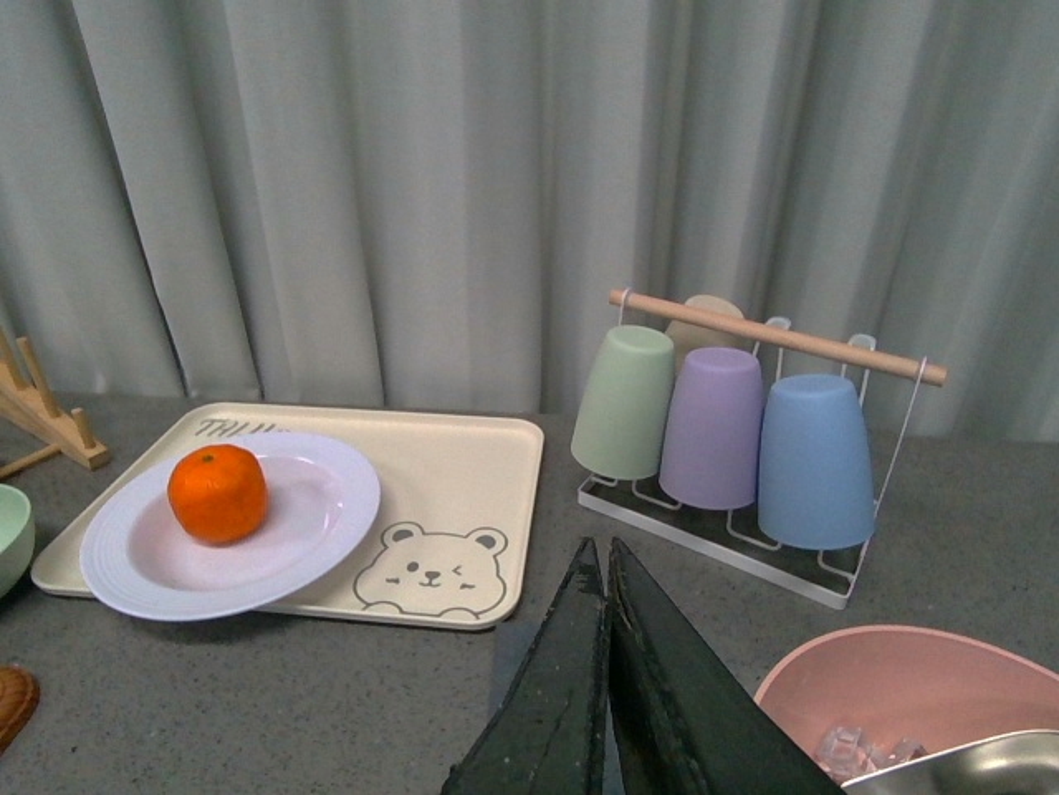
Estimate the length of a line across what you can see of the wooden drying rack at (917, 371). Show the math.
Real size ≈ 26.2 cm
Edge pixels: (609, 293), (945, 377)
Size in the image = √((945 − 609)² + (377 − 293)²) = 346 px
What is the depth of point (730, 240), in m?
0.64
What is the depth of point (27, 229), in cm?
65.7
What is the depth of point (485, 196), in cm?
60.8
